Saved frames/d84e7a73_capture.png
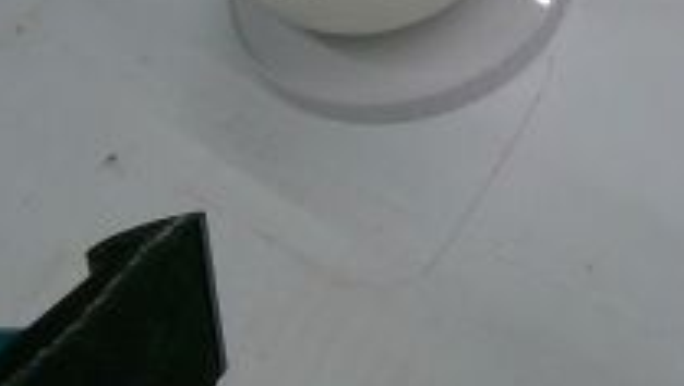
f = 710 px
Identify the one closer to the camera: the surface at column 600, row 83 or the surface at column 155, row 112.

The surface at column 600, row 83

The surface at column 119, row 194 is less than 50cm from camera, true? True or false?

True

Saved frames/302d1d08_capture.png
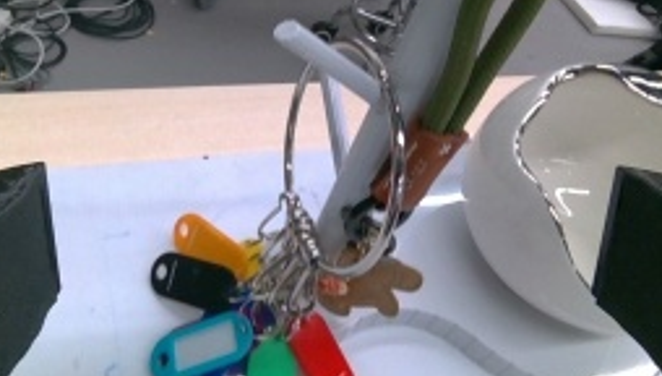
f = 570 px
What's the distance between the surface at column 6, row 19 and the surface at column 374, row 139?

132.4cm

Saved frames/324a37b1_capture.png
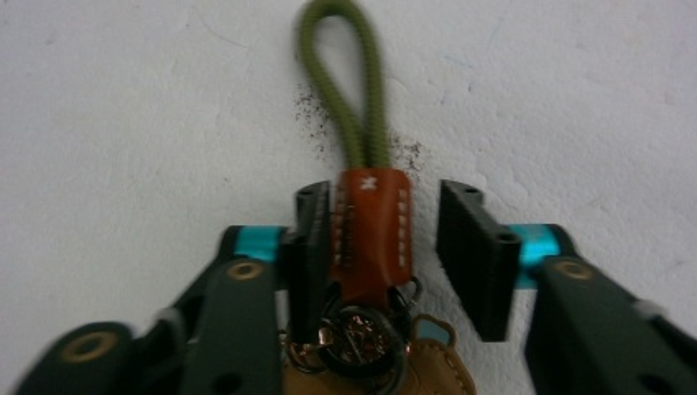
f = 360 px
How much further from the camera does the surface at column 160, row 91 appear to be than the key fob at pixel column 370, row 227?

4.5cm

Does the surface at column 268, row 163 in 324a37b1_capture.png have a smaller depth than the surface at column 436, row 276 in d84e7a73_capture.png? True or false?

True

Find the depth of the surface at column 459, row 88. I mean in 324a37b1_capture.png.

12.3cm

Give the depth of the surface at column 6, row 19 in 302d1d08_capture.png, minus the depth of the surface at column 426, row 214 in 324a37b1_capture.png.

109.8cm

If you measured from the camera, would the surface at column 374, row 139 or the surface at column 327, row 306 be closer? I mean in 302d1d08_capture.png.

The surface at column 374, row 139

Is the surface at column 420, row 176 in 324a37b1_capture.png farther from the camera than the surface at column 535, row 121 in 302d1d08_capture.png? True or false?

False

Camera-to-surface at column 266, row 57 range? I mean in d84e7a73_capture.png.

34.3cm

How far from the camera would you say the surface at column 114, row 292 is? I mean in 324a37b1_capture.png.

11.7cm

